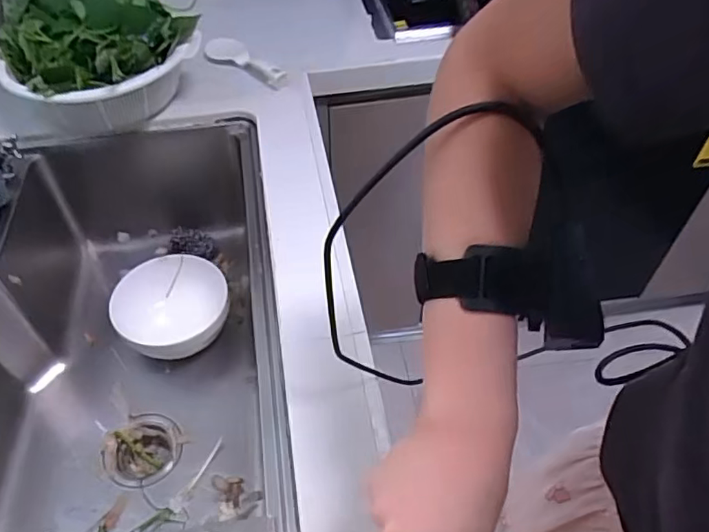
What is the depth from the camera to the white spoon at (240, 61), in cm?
91.9
